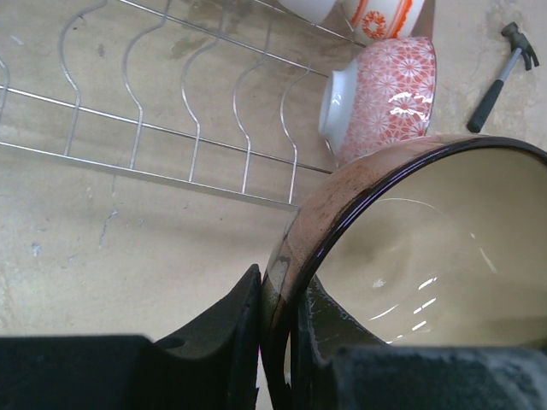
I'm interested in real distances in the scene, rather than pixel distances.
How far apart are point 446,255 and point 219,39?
10.48 inches

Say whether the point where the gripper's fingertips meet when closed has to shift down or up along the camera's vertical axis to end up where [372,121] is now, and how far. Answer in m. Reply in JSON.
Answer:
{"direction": "up", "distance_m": 0.078}

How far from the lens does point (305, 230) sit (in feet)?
0.340

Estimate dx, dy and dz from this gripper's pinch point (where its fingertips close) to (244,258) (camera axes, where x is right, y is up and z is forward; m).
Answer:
(-0.029, -0.019, 0.168)

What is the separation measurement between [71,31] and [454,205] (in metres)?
0.299

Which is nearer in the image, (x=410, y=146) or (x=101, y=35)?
(x=410, y=146)

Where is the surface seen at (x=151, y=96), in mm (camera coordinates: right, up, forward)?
(-97, 87, 304)

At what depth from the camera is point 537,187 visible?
0.402 ft

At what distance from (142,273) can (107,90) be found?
0.473 feet

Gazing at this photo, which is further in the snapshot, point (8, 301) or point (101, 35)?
point (101, 35)

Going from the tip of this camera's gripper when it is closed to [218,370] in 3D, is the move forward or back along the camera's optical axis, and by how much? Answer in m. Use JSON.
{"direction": "back", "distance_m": 0.087}

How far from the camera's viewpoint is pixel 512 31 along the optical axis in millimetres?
444

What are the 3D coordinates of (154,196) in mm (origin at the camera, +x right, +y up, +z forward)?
(-93, 6, 297)

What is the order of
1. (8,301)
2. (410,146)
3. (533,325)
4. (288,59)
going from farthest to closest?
(288,59) > (8,301) > (533,325) > (410,146)

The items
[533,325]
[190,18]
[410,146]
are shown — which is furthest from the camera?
[190,18]

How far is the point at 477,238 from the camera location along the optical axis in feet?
0.517

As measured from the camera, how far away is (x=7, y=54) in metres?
0.275

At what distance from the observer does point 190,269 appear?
0.986ft

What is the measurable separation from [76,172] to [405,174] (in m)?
0.259

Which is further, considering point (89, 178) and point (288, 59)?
point (288, 59)

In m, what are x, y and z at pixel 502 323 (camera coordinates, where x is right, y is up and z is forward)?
(0.101, -0.052, 0.153)

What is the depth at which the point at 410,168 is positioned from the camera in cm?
9.6

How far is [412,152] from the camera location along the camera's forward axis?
10.3cm

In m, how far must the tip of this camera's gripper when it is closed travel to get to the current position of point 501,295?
0.097

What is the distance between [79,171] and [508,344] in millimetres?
291

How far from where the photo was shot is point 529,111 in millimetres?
457

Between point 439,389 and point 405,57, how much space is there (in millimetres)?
230
